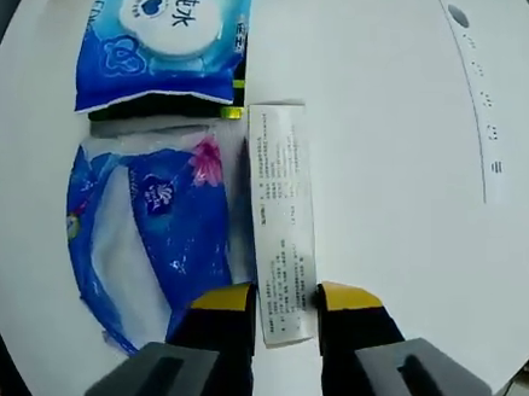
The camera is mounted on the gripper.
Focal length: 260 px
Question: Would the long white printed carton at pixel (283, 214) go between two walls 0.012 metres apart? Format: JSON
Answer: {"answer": false}

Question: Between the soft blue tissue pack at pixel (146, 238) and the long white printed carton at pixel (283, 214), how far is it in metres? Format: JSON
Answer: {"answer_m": 0.063}

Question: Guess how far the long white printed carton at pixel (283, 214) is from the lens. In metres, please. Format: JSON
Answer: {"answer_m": 0.111}

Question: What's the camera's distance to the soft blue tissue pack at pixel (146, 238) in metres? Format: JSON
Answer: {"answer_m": 0.098}

